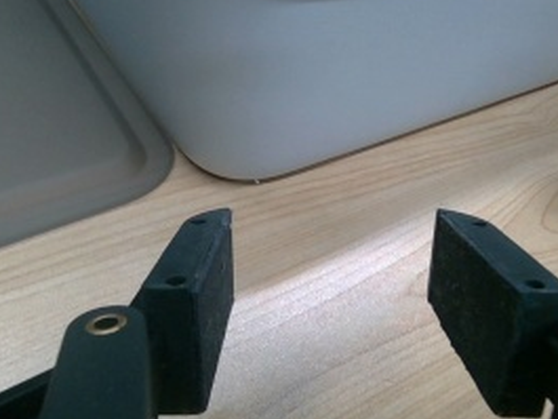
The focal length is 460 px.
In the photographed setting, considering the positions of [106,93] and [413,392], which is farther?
[106,93]

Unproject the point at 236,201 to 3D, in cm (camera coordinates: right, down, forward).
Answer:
(-1.6, -0.3, 17.2)

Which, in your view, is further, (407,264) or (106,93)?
(106,93)

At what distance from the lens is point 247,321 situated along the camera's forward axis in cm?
13.9

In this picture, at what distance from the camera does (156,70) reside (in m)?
0.16

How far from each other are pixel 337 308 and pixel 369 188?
0.06 m

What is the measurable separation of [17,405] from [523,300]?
0.242 ft

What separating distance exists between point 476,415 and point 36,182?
16.2cm

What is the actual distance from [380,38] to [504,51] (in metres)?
0.09

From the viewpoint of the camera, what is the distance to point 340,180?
7.41 inches

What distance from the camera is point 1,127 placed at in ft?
0.59

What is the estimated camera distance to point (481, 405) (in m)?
0.13

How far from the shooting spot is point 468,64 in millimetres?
198

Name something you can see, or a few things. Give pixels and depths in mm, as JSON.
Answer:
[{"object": "white compartmented plastic tray", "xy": [348, 62], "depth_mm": 156}]

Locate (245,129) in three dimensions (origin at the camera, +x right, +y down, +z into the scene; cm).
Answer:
(-1.1, -2.7, 15.6)

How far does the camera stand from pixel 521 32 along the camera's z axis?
0.20m

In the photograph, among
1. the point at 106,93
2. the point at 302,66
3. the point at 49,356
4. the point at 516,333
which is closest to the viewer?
the point at 516,333

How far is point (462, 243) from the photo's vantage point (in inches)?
3.41
